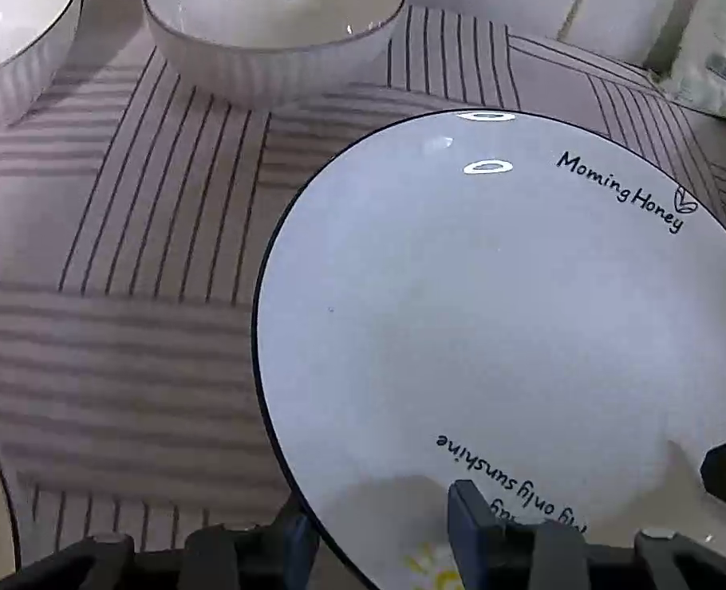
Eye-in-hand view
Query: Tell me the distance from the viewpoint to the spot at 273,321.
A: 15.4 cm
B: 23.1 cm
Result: A
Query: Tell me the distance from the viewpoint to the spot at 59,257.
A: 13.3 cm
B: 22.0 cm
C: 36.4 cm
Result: B
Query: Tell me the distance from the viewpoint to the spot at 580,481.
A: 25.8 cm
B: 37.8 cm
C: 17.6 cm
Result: C
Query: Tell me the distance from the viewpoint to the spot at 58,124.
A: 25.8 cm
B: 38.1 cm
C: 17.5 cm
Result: A
